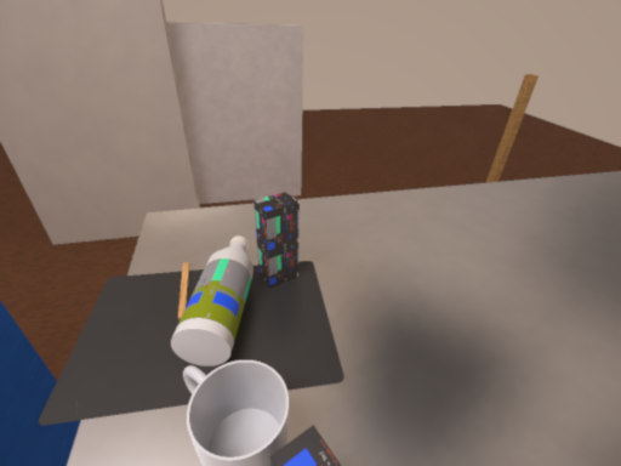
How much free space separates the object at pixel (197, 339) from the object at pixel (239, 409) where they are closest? 0.039 m.
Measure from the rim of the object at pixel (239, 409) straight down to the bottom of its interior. 0.080 m.
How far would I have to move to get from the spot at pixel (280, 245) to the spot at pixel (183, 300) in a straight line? 0.164 m.
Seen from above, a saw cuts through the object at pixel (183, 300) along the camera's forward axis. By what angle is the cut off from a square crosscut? 76 degrees.
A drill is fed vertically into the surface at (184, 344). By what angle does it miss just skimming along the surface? 0 degrees.
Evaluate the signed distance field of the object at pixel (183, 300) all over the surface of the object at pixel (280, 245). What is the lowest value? 0.112 m.
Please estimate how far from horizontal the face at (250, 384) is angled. 88 degrees.
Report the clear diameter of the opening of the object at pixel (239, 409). 0.082 m.
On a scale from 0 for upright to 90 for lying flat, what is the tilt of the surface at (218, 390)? 1 degree.
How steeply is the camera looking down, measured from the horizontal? 34 degrees.
